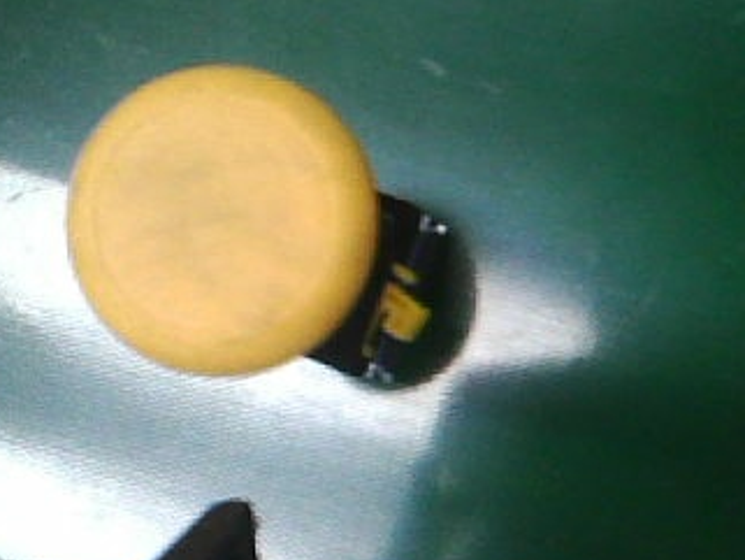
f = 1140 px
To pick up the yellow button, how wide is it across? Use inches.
1.4
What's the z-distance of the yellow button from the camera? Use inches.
5.1
